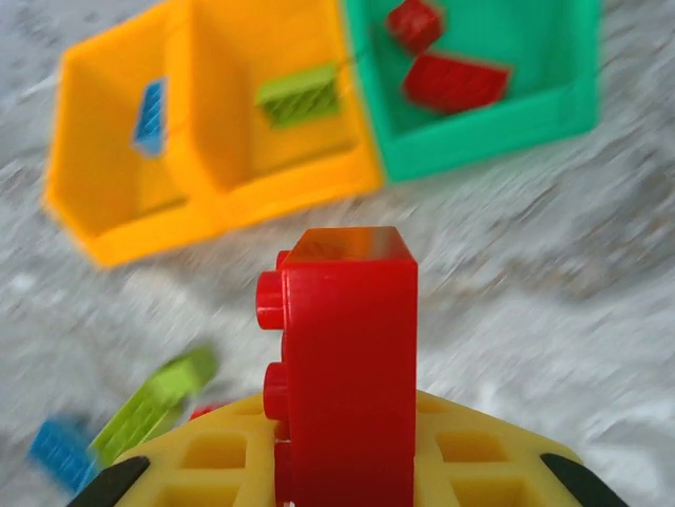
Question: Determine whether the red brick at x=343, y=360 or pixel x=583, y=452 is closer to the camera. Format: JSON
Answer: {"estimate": "red brick at x=343, y=360"}

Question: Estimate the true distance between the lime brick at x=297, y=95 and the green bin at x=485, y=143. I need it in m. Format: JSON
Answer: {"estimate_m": 0.143}

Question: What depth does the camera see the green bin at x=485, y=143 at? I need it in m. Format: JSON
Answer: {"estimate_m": 0.237}

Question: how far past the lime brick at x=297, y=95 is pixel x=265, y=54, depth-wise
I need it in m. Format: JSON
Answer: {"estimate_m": 0.047}

